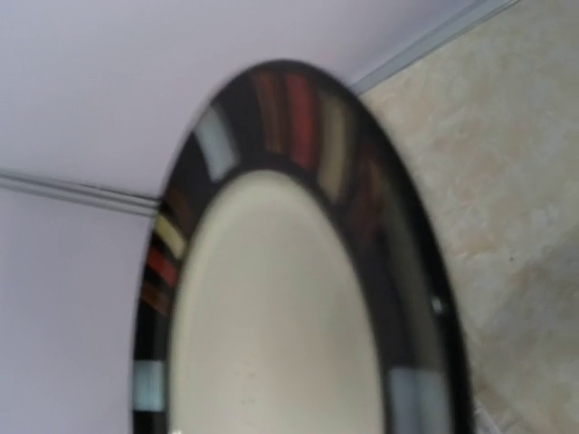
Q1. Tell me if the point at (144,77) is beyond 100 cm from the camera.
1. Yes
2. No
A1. 2.

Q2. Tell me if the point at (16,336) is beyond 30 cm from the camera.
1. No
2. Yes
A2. 2.

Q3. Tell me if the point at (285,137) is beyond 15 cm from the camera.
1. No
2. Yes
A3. 1.

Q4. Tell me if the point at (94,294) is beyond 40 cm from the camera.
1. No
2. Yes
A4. 2.

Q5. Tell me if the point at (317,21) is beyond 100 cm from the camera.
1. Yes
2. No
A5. 2.

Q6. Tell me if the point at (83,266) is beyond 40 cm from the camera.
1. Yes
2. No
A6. 1.

